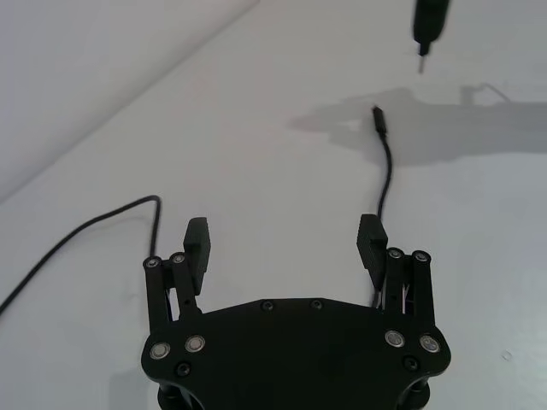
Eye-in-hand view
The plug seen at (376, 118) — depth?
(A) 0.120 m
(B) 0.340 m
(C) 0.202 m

(B)

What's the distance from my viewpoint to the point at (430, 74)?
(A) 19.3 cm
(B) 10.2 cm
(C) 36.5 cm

(C)

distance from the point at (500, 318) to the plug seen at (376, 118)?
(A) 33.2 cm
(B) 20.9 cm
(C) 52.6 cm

(B)

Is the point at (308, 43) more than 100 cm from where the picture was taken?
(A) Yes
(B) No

(B)

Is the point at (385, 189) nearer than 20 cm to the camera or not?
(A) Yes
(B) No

(B)

